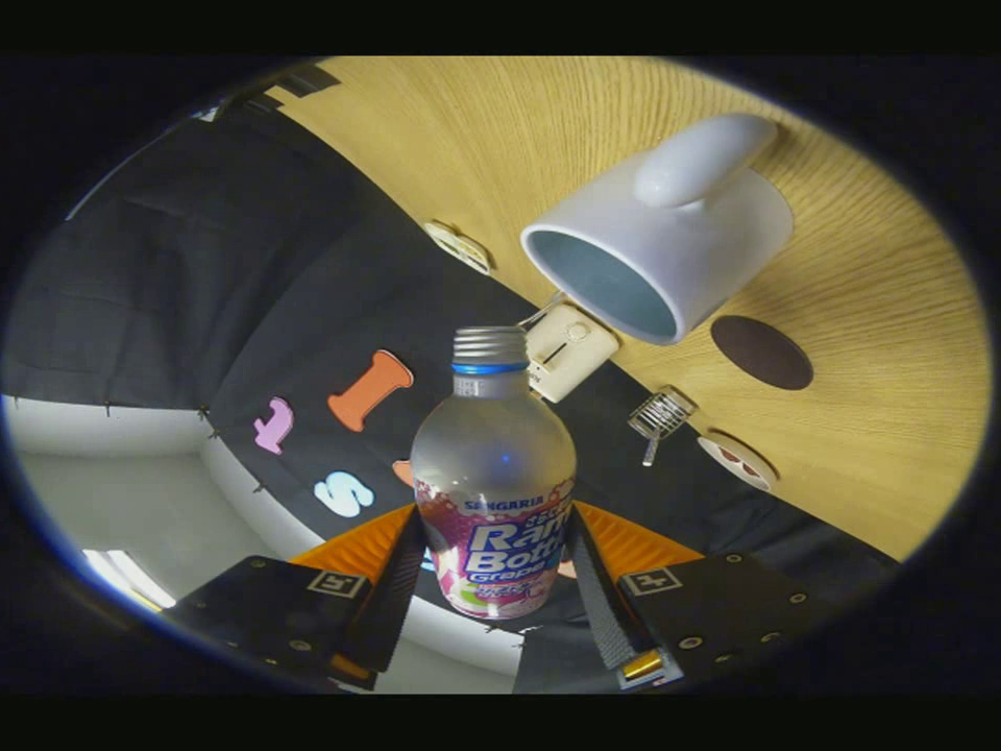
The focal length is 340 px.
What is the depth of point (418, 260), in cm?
78.1
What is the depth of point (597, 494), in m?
0.839
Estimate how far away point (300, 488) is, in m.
0.980
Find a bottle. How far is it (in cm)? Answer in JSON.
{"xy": [492, 446], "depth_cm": 10.4}
